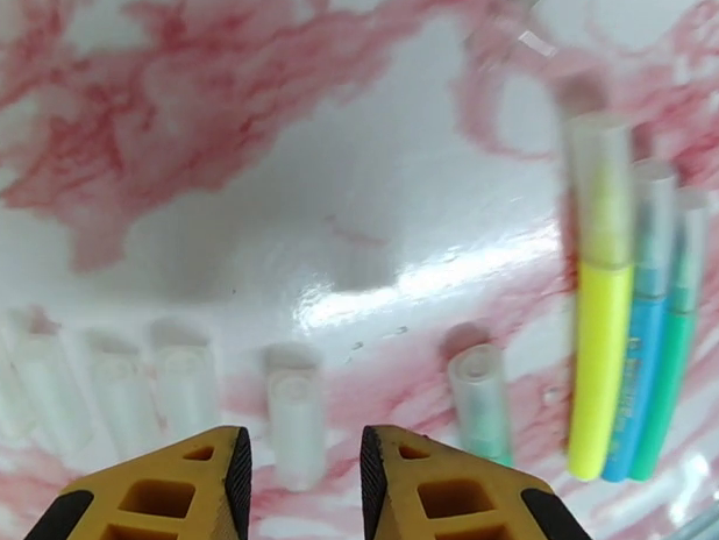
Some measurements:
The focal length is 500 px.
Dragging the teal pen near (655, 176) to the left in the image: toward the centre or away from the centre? Toward the centre.
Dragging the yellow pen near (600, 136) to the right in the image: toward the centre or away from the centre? Away from the centre.
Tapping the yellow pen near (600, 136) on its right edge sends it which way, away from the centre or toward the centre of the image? Toward the centre.
